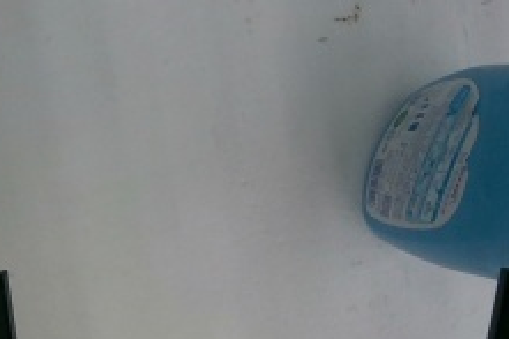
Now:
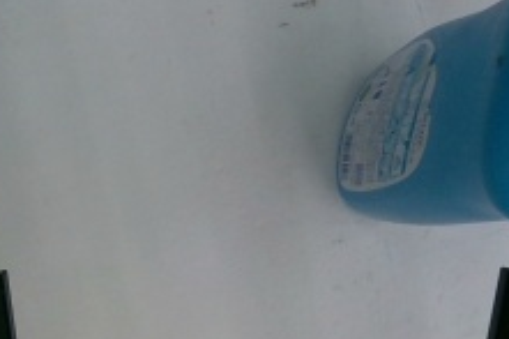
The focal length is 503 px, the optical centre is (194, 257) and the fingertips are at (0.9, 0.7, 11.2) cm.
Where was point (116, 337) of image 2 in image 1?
out of view
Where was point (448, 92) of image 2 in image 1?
[490, 154]
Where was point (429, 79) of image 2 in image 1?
[470, 131]
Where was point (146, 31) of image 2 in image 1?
[181, 35]
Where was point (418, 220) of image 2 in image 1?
[443, 264]
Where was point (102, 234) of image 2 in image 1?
[121, 237]
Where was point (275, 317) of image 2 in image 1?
[287, 332]
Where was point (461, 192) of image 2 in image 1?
[492, 259]
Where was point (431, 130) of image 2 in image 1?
[467, 187]
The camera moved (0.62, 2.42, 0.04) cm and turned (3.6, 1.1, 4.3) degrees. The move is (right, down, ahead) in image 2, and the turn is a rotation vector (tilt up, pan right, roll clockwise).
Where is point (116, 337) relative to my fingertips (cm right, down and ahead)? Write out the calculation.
In image 1: out of view, so can't triangulate
Depth: about 30.3 cm
Right of the camera = (x - centre x) * depth / focal length = (116 - 194) * 30.3 / 503 = -4.7 cm
Down from the camera = (y - centre y) * depth / focal length = (337 - 257) * 30.3 / 503 = 4.8 cm
Offset = (right, down, depth) - fingertips = (-4.7, 4.8, 30.3) - (0.9, 0.7, 11.2) = (-5.6, 4.1, 19.1) cm
Between the fingers? no
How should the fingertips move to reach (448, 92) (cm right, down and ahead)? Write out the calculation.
In image 1: (490, 154)
Lens distortion: small
Corrected for the turn = (490, 154) rotated by (-3.6, -1.1, -4.3) degrees = (467, 167)
Parallax in y = 167 - 92 = 75 px
Pixels from centre = 167 - 257 = -90 px
Depth = (focal length * move down - pixels from centre * move ahead) / parallax = (503 * 2.42 - (-90) * 0.04) / 75 = (1217.26 - (-3.6)) / 75 = 1220.86 / 75 = 16.3 cm
Right of the camera = (x - centre x) * depth / focal length = (448 - 194) * 16.3 / 503 = 8.2 cm
Down from the camera = (y - centre y) * depth / focal length = (92 - 257) * 16.3 / 503 = -5.3 cm
Offset = (right, down, depth) - fingertips = (8.2, -5.3, 16.3) - (0.9, 0.7, 11.2) = (7.3, -6.0, 5.1) cm
Between the fingers? no
